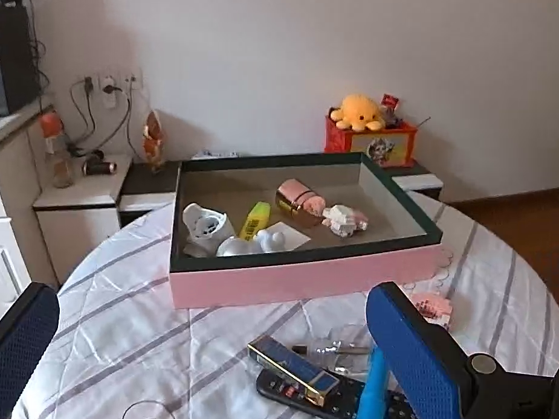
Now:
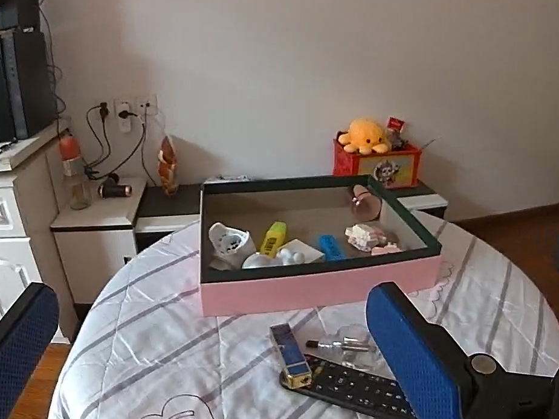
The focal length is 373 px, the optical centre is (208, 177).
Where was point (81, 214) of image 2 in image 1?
[64, 193]
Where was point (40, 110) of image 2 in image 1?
[22, 87]
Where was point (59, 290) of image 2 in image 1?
[45, 275]
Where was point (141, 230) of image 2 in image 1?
[125, 209]
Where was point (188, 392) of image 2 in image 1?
[151, 398]
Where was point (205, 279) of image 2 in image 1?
[175, 268]
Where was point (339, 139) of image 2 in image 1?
[332, 115]
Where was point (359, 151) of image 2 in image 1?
[351, 128]
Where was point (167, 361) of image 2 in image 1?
[131, 361]
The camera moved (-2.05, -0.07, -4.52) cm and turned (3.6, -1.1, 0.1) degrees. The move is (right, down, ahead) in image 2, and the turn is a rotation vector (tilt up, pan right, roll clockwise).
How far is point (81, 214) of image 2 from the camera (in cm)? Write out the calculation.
Match in image 1: (64, 193)
Lens distortion: too large to triangulate
Estimated depth ≈ 126.0 cm
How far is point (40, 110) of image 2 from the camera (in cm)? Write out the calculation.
Match in image 1: (22, 87)
Lens distortion: too large to triangulate
Estimated depth ≈ 123.9 cm
